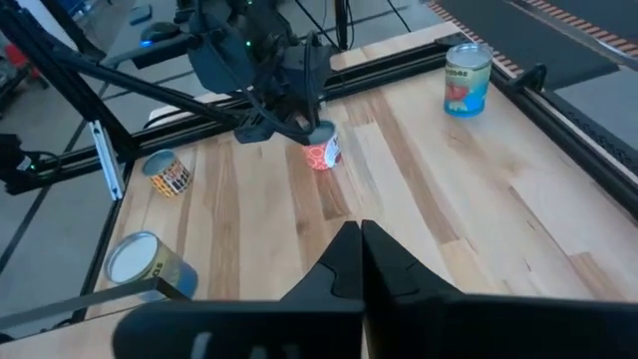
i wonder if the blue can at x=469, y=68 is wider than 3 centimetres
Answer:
Yes.
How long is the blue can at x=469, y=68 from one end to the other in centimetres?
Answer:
Approximately 11.4 centimetres.
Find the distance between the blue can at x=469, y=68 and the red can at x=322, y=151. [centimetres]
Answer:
Approximately 25.6 centimetres.
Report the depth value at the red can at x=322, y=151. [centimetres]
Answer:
Approximately 51.2 centimetres.
